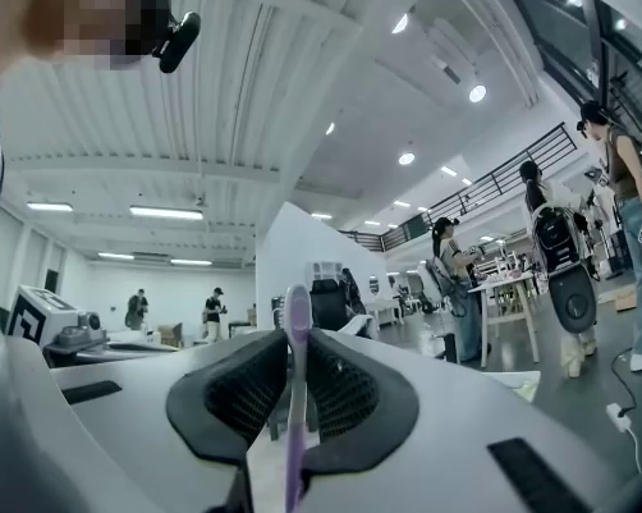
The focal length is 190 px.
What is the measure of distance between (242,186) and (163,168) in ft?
3.820

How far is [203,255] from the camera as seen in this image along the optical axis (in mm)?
4986

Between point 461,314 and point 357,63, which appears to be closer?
point 357,63

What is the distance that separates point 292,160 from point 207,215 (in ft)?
7.562

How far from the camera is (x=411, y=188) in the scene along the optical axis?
809.7 cm

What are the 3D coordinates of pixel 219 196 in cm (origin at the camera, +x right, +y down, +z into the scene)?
(-164.7, -96.7, 276.6)

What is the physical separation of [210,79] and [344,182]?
7257 millimetres

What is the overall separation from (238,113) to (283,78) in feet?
1.815

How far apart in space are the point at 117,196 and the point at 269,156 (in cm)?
275.1

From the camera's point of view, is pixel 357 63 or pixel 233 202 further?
pixel 233 202

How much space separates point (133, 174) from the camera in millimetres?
1789

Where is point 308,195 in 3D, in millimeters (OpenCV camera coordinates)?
(-501, -2692, 8168)

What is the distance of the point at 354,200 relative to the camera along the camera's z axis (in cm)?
925.2

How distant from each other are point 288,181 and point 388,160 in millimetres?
6034

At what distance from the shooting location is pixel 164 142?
59.68 inches

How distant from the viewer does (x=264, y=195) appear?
2963 millimetres

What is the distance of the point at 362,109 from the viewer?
4587 mm

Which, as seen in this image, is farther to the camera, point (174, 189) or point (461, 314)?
point (174, 189)

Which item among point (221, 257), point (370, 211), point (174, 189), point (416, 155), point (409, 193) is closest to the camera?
point (174, 189)

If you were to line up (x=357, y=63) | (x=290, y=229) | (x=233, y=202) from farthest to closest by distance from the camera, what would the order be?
1. (x=290, y=229)
2. (x=233, y=202)
3. (x=357, y=63)

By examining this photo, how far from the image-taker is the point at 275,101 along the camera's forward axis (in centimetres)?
143.3

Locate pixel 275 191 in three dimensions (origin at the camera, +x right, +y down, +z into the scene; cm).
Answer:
(-61.8, -90.1, 250.7)

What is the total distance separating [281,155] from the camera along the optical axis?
2.131 m
